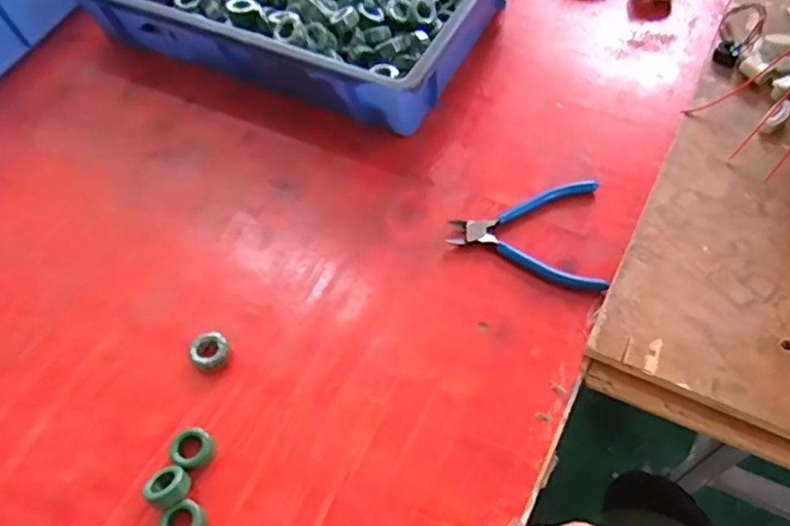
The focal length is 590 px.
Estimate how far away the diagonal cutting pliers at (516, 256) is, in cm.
55.5
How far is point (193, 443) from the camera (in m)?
0.452
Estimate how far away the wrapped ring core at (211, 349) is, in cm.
49.9
